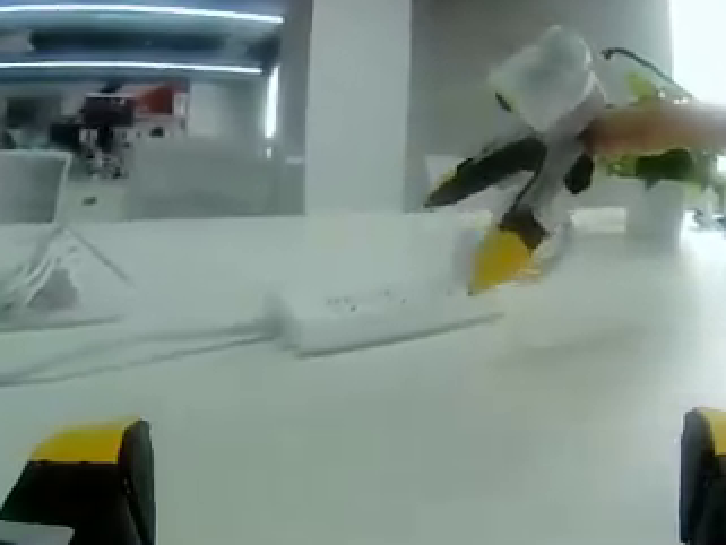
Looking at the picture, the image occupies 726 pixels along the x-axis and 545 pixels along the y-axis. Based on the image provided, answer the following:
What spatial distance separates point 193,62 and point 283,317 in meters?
4.440

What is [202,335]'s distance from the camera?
0.337 meters

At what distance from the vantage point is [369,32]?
9.390 ft

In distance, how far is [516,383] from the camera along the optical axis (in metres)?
0.297

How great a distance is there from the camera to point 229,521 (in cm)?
17.1

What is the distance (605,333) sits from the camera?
37.6 cm

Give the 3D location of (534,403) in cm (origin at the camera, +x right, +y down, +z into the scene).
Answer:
(10.1, 8.2, 27.1)

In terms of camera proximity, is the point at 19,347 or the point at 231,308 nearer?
the point at 19,347

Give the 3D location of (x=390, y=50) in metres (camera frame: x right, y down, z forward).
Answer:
(0.167, -1.472, 2.959)

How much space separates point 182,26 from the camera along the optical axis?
384.6 cm

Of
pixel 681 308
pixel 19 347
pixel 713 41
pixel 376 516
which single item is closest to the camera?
pixel 376 516

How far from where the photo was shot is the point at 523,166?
0.379 metres

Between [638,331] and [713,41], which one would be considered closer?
[638,331]

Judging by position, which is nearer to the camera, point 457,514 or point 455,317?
point 457,514

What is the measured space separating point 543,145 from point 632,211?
2.312 feet

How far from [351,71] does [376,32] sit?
1.107ft

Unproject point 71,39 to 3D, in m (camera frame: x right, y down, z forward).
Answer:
(-2.797, -2.013, 3.480)

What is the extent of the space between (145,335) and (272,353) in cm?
9.5

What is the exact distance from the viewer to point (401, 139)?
10.317 feet

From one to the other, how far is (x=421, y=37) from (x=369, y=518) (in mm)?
3903

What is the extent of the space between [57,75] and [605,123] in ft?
15.243

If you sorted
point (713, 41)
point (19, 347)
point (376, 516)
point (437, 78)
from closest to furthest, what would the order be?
point (376, 516) < point (19, 347) < point (713, 41) < point (437, 78)

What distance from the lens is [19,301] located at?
12.80 inches
